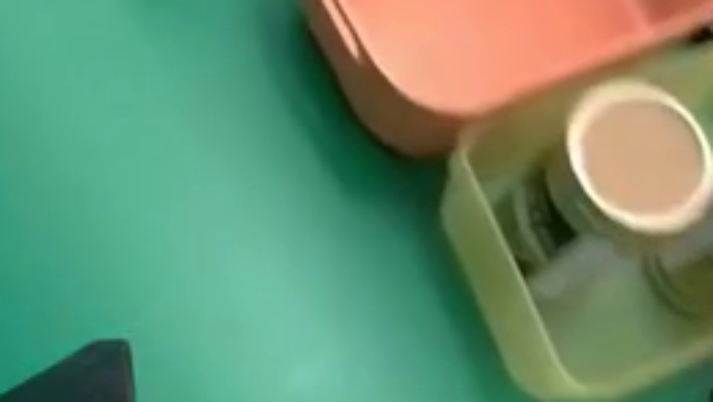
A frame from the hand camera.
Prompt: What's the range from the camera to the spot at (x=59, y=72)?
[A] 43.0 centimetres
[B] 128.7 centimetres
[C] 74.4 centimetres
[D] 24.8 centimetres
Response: A

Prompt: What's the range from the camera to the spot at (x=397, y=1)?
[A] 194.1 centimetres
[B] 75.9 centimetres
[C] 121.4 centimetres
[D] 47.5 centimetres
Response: D

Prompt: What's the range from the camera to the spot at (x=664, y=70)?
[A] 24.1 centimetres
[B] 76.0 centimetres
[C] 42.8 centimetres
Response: C

